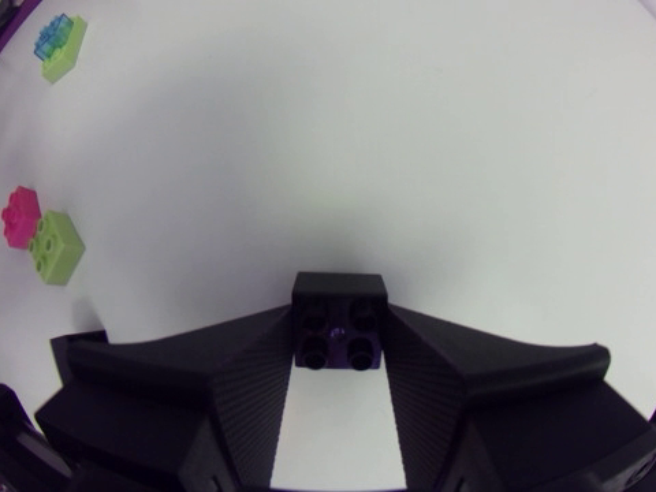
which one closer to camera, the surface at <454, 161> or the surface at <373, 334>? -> The surface at <373, 334>.
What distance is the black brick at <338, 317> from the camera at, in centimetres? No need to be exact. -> 10 cm.
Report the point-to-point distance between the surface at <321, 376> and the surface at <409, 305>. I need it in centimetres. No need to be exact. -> 5 cm.
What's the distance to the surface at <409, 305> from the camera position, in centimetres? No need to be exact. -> 13 cm.
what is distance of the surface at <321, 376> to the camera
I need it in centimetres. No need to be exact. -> 13 cm.
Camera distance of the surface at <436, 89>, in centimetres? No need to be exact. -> 14 cm.
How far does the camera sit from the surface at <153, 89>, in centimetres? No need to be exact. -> 15 cm.
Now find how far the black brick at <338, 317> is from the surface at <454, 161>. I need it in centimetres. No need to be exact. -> 9 cm.
